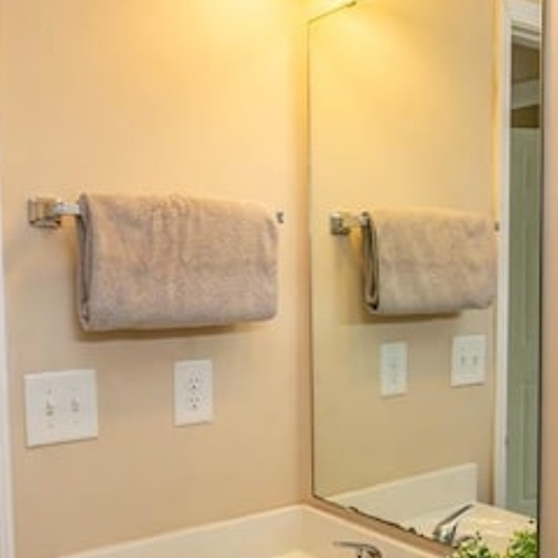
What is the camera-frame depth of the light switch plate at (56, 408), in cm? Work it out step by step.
Edges: (60, 370), (60, 444)
True size parallel to the image plane ≈ 13.1 cm
Size in pixels = 444 - 370 = 74 px
Focal length ≈ 770 px
Depth = focal length · true size / size in pixels = 770 · 13.1 / 74 = 136.3 cm
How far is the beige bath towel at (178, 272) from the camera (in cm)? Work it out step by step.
Edges: (77, 263), (278, 263)
True size parallel to the image plane ≈ 35.4 cm
Size in pixels = 278 - 77 = 201 px
Depth = focal length · true size / size in pixels = 770 · 35.4 / 201 = 135.6 cm
